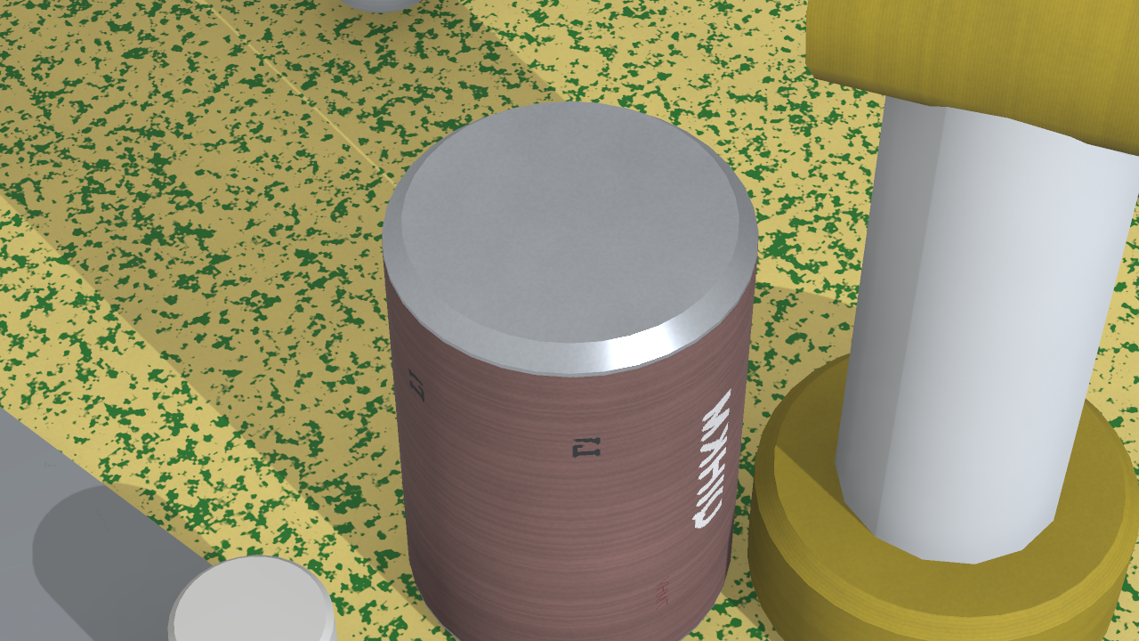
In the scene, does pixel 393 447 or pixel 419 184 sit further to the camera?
pixel 393 447

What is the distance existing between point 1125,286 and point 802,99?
104mm

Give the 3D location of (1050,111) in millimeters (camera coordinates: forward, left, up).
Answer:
(383, -80, 35)

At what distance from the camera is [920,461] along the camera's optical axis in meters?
0.47

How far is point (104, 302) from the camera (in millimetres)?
584

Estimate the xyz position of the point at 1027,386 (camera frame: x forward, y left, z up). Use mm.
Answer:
(446, -88, -13)

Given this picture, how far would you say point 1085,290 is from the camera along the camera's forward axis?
42.9 centimetres

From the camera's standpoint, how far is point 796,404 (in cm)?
51.7

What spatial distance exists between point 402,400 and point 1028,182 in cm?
13.8

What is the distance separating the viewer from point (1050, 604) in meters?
0.48

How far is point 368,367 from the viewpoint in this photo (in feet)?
1.87

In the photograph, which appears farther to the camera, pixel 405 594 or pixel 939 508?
pixel 405 594

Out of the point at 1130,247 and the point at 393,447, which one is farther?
the point at 1130,247

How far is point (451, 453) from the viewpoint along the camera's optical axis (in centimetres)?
46.0

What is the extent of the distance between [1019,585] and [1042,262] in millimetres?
93

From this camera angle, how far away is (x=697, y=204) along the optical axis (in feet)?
1.49

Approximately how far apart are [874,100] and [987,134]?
9.38 inches

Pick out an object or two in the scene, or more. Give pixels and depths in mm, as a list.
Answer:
- can [569, 372]: 429 mm
